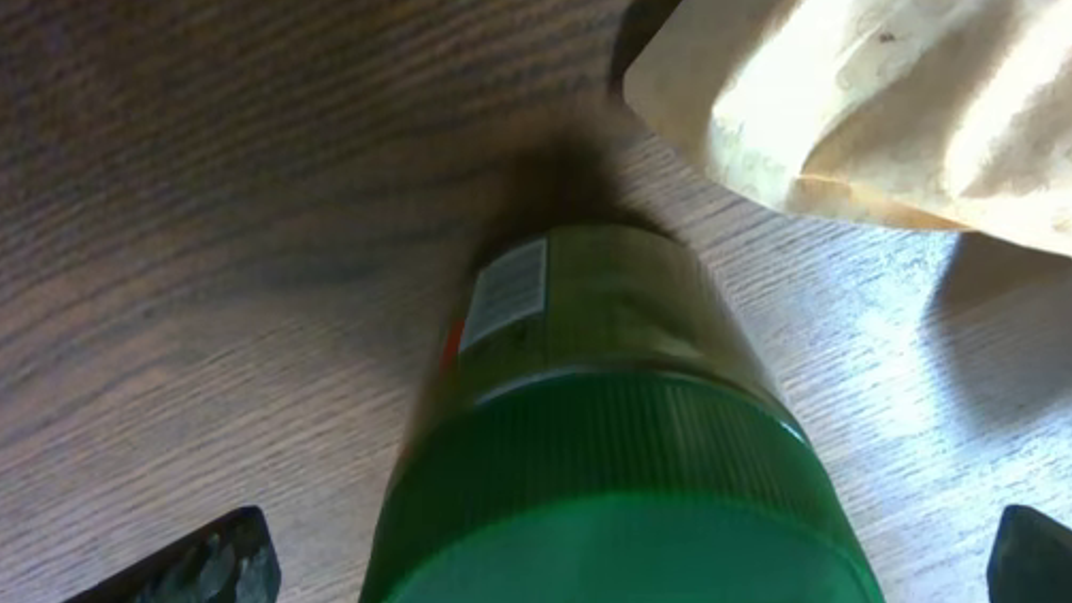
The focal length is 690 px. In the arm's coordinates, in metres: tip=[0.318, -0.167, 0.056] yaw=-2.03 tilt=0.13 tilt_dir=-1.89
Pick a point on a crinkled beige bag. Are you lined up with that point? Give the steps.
Crinkled beige bag: pixel (1030, 75)
Spot straight below the gripper: (636, 543)
Offset right in the image ≈ 0.064 m
Offset up in the image ≈ 0.057 m
Image right, in the arm's axes = (cos(yaw), sin(yaw)) = (cos(-2.03), sin(-2.03)) = (-0.443, -0.896)
Image up, in the arm's axes = (-sin(yaw), cos(yaw)) = (0.896, -0.443)
Move = offset right · image right + offset up · image up = 0.064 · (-0.443, -0.896) + 0.057 · (0.896, -0.443) = (0.023, -0.083) m
Goal = tip + move = (0.318, -0.167) + (0.023, -0.083) = (0.341, -0.250) m
Length of the move = √(0.023² + (-0.083)²) = 0.086 m
Lined up (within 0.02 m)? 0.086 ≥ 0.02, so no
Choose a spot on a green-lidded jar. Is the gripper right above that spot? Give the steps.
Green-lidded jar: pixel (616, 540)
Spot straight below the gripper: (636, 543)
Offset right in the image ≈ -0.004 m
Offset up in the image ≈ 0.018 m
Image right, in the arm's axes = (cos(yaw), sin(yaw)) = (cos(-2.03), sin(-2.03)) = (-0.443, -0.896)
Image up, in the arm's axes = (-sin(yaw), cos(yaw)) = (0.896, -0.443)
Move = offset right · image right + offset up · image up = -0.004 · (-0.443, -0.896) + 0.018 · (0.896, -0.443) = (0.018, -0.004) m
Goal = tip + move = (0.318, -0.167) + (0.018, -0.004) = (0.336, -0.171) m
Length of the move = √(0.018² + (-0.004)²) = 0.018 m
Lined up (within 0.02 m)? 0.018 < 0.02, so yes
